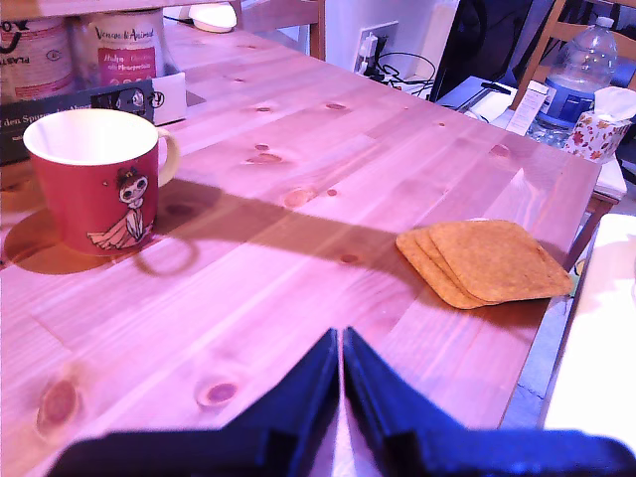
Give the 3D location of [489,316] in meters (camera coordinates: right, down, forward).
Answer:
(0.127, 0.055, 0.358)

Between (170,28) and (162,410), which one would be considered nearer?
(162,410)

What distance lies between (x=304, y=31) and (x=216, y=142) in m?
0.789

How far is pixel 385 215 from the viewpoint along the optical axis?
447 mm

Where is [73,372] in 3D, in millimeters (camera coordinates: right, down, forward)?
(-148, 72, 262)

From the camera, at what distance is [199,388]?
26.8 cm

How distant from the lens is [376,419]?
0.082 meters

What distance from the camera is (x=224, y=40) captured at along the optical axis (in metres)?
0.810

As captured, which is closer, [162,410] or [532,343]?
[162,410]

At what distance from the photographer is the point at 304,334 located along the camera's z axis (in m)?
0.312

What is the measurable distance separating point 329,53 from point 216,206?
1065 millimetres

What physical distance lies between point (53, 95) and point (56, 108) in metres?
0.012

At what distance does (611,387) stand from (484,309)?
0.098 meters

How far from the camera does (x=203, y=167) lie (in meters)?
0.461

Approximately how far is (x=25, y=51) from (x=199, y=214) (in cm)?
19.3

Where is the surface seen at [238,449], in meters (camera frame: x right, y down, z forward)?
(-0.011, 0.025, 0.055)

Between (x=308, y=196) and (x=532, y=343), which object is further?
(x=308, y=196)

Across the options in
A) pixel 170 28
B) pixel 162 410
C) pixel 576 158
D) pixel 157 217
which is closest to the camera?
pixel 162 410

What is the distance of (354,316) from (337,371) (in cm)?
22.3

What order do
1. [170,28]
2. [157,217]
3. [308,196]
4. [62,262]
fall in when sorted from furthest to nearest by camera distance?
[170,28] > [308,196] > [157,217] > [62,262]

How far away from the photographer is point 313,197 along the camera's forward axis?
45.2 cm

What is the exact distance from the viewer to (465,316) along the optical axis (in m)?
0.353

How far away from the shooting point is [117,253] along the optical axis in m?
0.342
